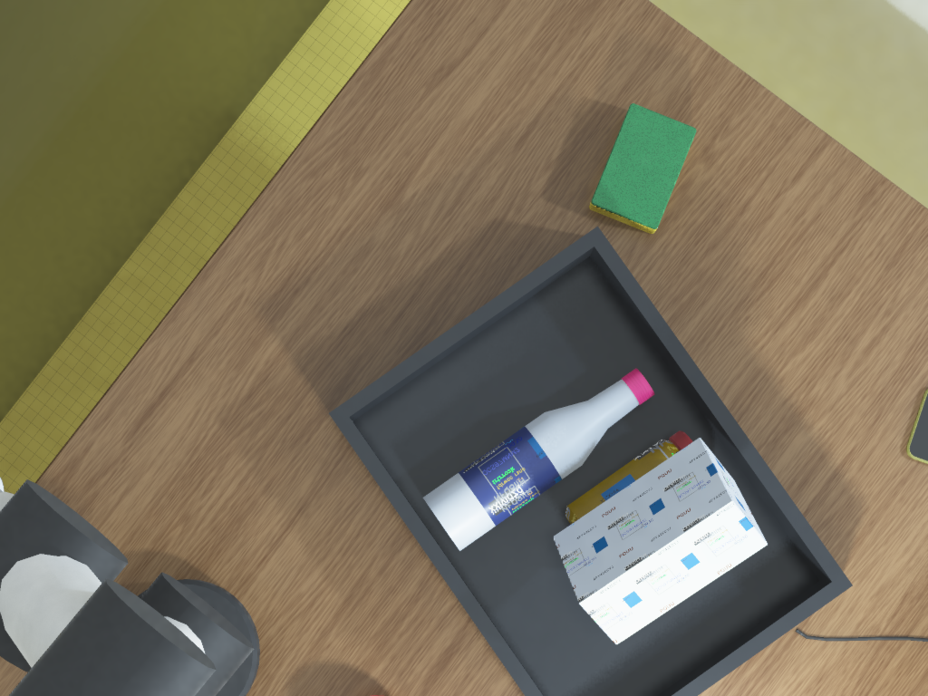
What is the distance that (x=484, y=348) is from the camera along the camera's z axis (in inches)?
85.01

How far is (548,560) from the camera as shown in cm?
214.2

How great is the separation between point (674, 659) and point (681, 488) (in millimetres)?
212

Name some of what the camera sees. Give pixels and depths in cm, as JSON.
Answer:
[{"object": "sponge", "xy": [642, 169], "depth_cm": 213.8}, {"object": "bottle", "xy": [530, 461], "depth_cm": 209.0}]

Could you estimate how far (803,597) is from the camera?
2.099 m

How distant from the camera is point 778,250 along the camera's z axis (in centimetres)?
217.1

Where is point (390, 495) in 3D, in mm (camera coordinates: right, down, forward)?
(-67, 134, 2075)

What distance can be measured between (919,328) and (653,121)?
0.319m

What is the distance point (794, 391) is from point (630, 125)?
29.4 centimetres

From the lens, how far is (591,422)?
2.104 meters

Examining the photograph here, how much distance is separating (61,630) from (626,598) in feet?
1.767

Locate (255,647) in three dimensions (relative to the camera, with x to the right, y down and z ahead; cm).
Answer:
(-19.2, 27.6, 210.5)

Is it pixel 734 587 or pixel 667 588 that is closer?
pixel 667 588

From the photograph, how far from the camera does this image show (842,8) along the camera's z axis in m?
2.418

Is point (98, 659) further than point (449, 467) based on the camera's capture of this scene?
No

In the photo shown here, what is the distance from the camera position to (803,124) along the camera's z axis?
7.156 ft

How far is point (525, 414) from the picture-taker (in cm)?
215.4
